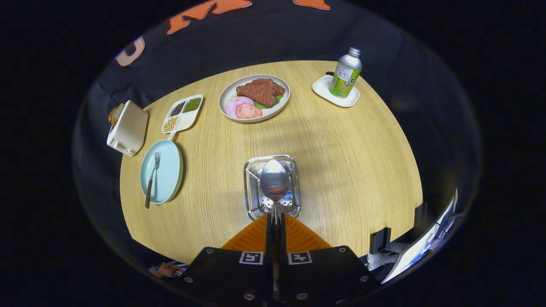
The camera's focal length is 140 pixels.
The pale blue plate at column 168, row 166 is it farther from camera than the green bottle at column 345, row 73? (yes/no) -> yes
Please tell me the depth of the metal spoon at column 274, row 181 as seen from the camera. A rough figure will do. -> Maybe 16 centimetres.
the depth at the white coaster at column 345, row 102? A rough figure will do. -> The depth is 34 centimetres.
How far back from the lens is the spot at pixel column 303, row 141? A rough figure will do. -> The camera is 31 centimetres from the spot at pixel column 303, row 141.
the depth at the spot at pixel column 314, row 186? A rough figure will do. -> Its depth is about 27 centimetres.
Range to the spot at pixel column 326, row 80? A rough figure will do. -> Its depth is about 37 centimetres.
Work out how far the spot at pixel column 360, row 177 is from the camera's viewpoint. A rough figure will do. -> About 27 centimetres.
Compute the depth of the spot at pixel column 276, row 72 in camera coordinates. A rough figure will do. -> It's about 41 centimetres away.
